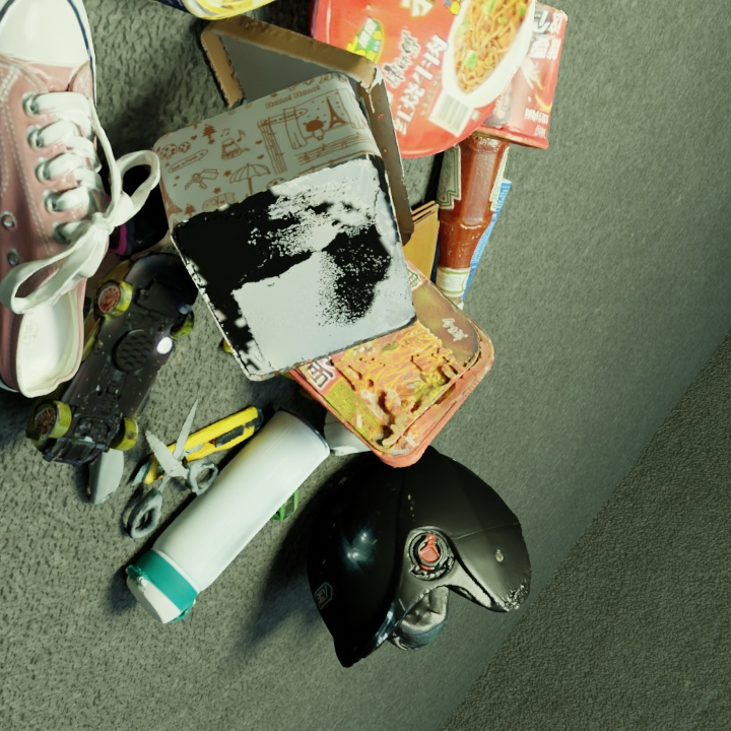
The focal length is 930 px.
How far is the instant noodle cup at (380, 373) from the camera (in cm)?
85.3
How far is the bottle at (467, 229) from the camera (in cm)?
95.6
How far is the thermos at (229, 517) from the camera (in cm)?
87.2
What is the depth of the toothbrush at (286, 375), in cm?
86.6
